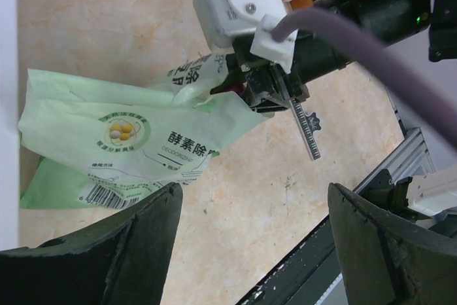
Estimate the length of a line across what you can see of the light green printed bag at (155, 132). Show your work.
Physical size: about 20.4 cm
Opposite edges: (22, 143), (257, 124)
Size in the image = sqrt((257 - 22)^2 + (143 - 124)^2) = 236 px
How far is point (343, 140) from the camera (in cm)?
65.3
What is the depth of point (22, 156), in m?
0.340
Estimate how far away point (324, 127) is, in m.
0.624
